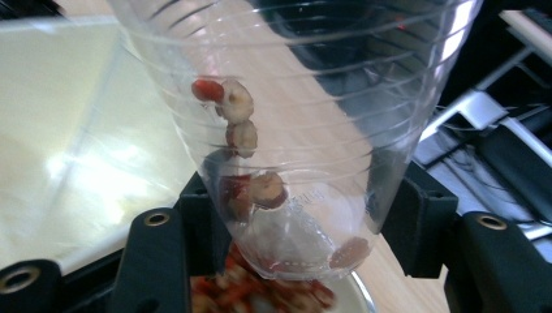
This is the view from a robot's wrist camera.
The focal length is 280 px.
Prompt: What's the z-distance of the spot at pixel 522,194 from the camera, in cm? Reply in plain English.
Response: From the lens, the spot at pixel 522,194 is about 99.4cm away.

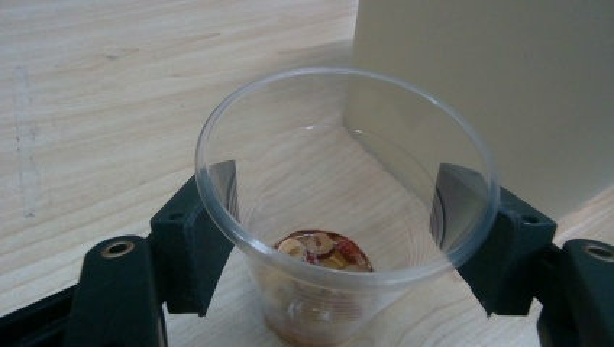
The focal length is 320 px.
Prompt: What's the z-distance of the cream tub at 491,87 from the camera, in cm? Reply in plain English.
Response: From the lens, the cream tub at 491,87 is about 14.0cm away.

